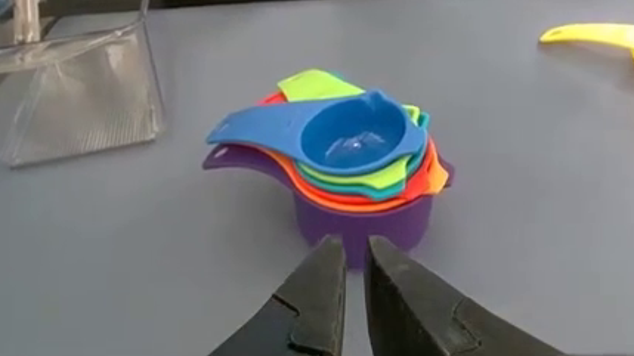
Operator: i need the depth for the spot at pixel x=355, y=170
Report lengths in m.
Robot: 0.235 metres.
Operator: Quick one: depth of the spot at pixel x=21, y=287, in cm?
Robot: 28.7 centimetres.
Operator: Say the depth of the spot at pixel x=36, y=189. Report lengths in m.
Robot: 0.356 metres.
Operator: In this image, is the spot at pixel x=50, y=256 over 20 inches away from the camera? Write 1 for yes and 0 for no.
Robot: 0
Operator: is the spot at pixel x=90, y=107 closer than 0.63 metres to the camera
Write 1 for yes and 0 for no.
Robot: 1
